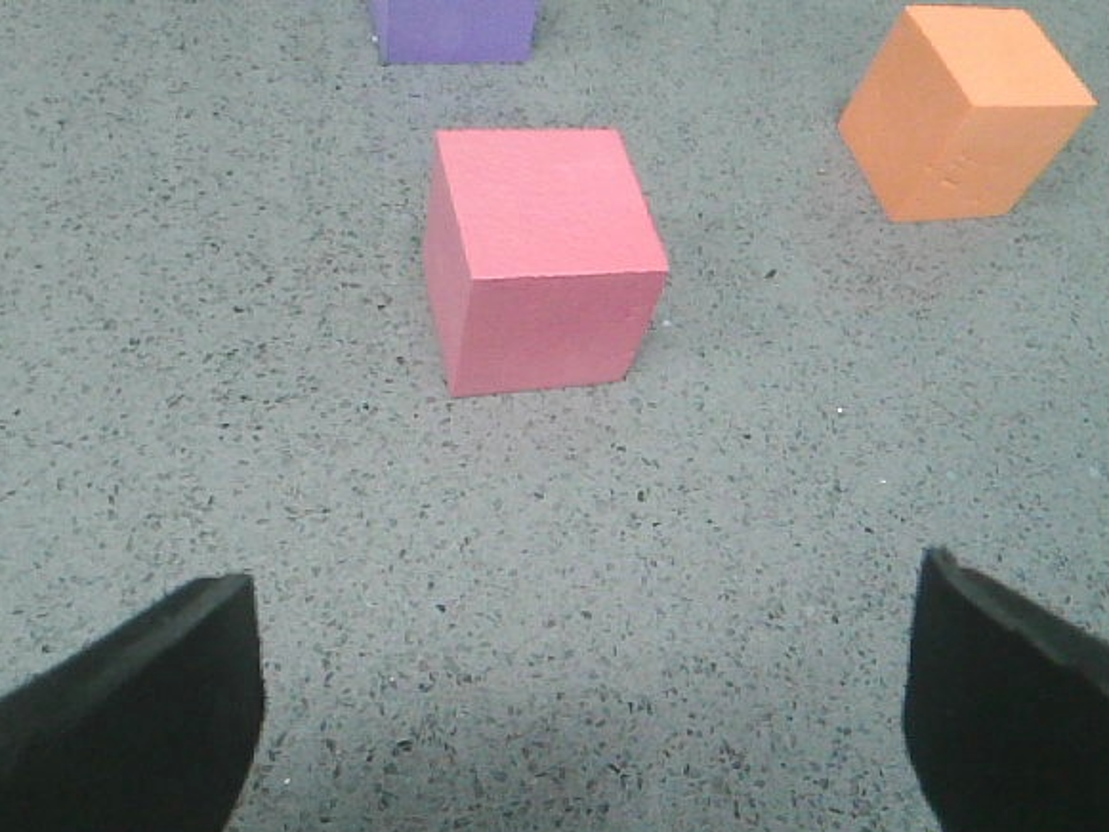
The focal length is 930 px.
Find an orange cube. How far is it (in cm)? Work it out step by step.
Location: (962, 107)
Edge pixels: (878, 50), (1036, 179)
Apparent size = √((1036 − 878)² + (179 − 50)²) = 204 px
Physical size ≈ 8.4 cm
Depth = focal length × physical size ÷ apparent size = 930 × 8.4 ÷ 204 = 38.3 cm
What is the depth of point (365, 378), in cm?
29.7
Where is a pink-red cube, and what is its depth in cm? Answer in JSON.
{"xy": [539, 258], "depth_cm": 26.4}
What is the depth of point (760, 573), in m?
0.289
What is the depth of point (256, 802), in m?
0.226
